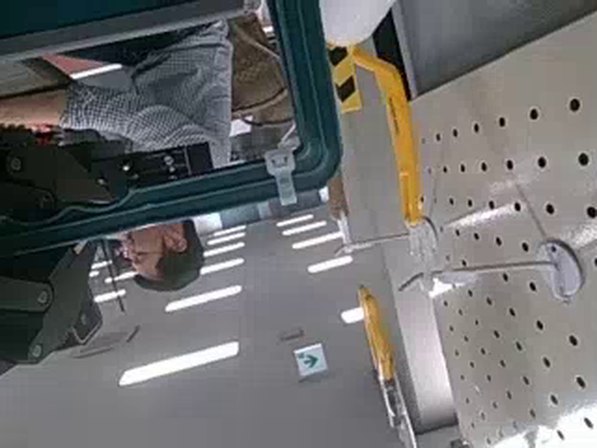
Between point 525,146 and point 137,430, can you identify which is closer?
point 525,146

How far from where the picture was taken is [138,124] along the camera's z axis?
3.077 ft

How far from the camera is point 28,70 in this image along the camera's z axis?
0.696 m

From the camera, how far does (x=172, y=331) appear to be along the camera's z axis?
11.154 feet

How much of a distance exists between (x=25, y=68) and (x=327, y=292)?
122.32 inches

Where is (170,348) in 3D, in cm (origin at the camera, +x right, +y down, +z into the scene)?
(-105.2, 102.2, 325.5)

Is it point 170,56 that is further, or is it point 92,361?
point 92,361

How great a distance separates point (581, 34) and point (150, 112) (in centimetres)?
91.3

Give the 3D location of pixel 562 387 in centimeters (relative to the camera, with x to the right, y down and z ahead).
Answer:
(18.1, 11.2, 28.5)

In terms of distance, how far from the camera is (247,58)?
5.189 ft

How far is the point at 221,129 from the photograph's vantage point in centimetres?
118.0

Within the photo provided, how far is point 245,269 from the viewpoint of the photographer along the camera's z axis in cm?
394.3

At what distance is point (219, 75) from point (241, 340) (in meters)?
2.495

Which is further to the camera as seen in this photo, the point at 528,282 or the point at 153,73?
the point at 153,73

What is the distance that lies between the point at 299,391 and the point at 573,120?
2896 mm

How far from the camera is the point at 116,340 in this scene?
11.032ft

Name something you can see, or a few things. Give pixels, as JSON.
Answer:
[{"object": "checked shirt", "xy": [159, 94]}]

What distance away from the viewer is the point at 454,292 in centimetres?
41.0
